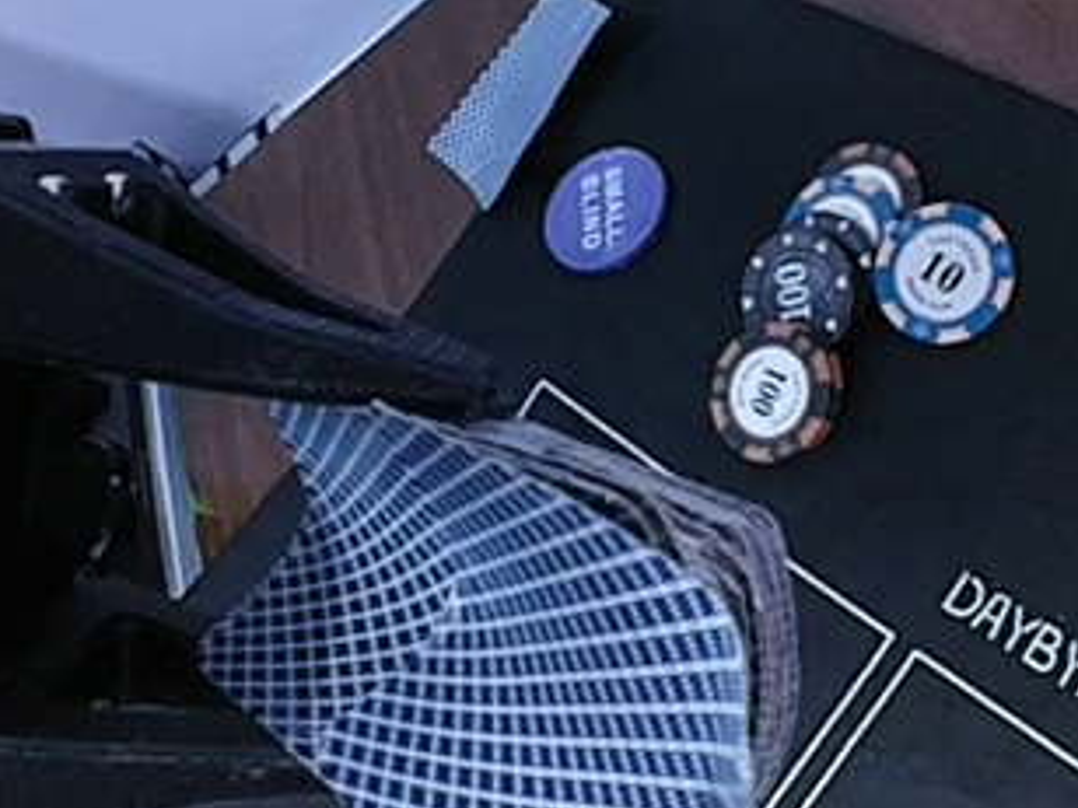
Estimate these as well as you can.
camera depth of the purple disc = 15.8 inches
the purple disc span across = 1.9 inches
